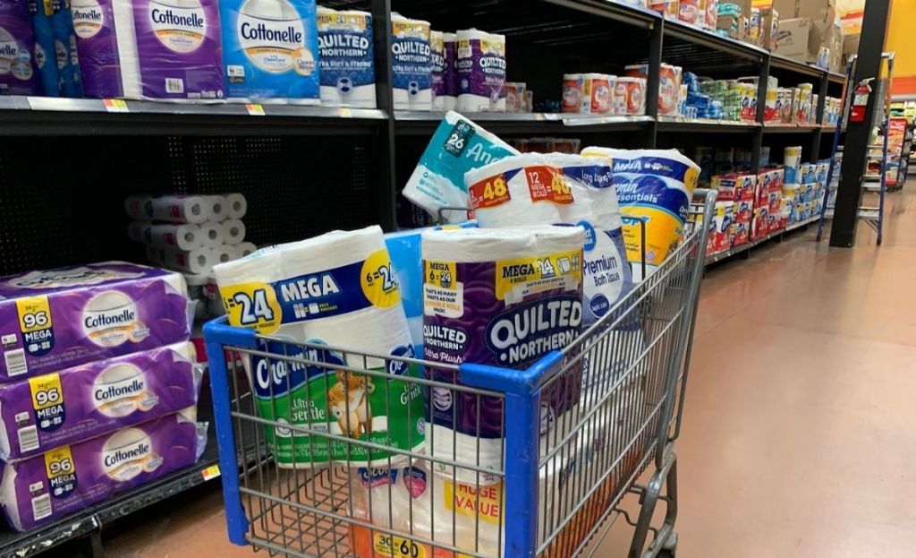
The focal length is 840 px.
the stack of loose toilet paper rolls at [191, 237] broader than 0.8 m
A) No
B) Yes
A)
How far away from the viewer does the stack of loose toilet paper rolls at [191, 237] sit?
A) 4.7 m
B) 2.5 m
B)
